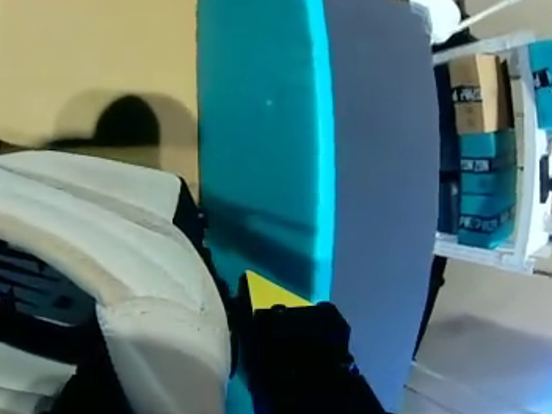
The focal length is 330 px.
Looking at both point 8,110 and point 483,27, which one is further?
point 483,27

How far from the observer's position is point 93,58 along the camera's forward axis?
180mm

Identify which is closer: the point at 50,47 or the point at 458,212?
the point at 50,47

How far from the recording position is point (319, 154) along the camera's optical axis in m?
0.118

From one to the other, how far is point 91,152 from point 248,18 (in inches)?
5.27

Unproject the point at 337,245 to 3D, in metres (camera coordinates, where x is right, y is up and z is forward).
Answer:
(0.061, -0.038, 0.320)

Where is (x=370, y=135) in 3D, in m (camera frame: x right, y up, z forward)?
(0.099, 0.069, 0.323)

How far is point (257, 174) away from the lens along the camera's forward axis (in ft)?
0.519

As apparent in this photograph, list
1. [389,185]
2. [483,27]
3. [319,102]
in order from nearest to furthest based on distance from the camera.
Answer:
1. [319,102]
2. [389,185]
3. [483,27]

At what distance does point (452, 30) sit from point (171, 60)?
1.196 m

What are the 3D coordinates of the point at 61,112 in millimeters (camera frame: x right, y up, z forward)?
(-140, 59, 177)

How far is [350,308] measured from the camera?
0.345 m

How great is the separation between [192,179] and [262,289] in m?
0.146

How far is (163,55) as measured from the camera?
8.05 inches

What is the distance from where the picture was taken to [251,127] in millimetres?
158

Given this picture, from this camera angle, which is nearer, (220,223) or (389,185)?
(220,223)

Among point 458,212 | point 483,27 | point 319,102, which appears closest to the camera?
point 319,102

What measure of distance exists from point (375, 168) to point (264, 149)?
0.700 feet

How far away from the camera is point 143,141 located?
20.9 cm

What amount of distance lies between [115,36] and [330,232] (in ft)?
0.622

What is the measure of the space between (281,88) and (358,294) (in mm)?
275

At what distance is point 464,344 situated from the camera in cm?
143.4

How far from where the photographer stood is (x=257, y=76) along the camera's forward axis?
0.480 ft
